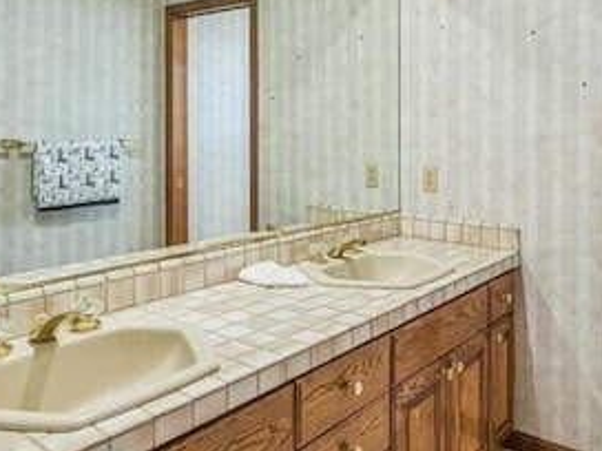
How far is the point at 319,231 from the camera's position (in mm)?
2255

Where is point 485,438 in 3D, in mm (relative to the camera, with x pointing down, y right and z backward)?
(764, 688, -2156)

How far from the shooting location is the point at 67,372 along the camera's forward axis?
1.40m

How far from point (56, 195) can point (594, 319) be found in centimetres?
185

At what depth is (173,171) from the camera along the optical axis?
1820 mm

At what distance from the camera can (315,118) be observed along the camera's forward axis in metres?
2.32

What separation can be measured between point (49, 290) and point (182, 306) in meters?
0.33

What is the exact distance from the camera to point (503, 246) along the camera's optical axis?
227 centimetres

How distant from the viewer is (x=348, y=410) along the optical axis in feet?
4.90

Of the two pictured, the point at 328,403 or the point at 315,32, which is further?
the point at 315,32

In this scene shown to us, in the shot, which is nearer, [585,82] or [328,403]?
[328,403]

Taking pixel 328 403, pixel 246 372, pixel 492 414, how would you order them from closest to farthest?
1. pixel 246 372
2. pixel 328 403
3. pixel 492 414

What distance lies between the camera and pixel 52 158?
155cm

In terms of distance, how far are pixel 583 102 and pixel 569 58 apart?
18 cm

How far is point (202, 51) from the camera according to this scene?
1878 mm

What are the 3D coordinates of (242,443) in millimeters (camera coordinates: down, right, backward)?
(416, -105, -1214)

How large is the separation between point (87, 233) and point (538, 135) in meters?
1.62

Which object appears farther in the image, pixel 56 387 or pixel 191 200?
pixel 191 200

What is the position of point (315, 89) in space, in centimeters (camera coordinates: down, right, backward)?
(-57, 7, -231)

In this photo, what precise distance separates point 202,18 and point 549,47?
4.24ft

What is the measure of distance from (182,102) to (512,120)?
1266mm

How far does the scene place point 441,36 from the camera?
7.65ft

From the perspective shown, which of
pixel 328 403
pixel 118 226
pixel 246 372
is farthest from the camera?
pixel 118 226
